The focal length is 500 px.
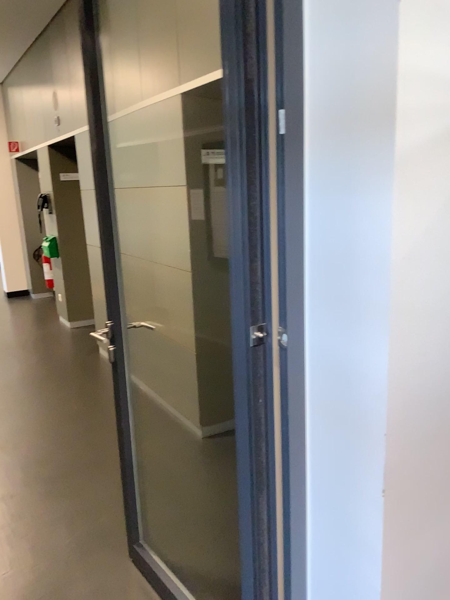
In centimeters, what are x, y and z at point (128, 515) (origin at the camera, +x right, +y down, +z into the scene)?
(-43, 102, 227)

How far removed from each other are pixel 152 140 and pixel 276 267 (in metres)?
2.24

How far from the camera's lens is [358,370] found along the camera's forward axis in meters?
1.07

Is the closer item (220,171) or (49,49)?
(220,171)

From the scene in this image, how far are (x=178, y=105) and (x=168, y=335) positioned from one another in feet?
5.00

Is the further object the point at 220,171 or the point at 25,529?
the point at 220,171

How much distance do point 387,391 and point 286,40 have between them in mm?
771

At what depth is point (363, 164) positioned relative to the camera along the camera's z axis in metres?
0.98

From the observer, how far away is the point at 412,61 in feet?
2.97

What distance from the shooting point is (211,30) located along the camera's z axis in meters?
2.41

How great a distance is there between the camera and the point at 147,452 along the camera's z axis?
3.05m

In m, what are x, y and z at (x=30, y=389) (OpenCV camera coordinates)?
(-1.58, 0.78, 4.06)

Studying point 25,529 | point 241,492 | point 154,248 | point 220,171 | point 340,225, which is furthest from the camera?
point 154,248

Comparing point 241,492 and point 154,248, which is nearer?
point 241,492

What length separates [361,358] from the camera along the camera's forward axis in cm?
106

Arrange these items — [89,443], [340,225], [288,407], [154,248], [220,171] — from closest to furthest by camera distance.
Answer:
[340,225]
[288,407]
[220,171]
[89,443]
[154,248]

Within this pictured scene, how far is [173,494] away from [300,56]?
7.39ft

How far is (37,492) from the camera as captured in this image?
8.82 ft

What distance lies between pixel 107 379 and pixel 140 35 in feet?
8.73

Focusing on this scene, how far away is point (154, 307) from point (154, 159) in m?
1.04

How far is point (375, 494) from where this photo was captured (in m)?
1.09

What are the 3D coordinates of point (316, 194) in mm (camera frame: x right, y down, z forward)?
(206, -221, 1110)

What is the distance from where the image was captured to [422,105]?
3.09 ft
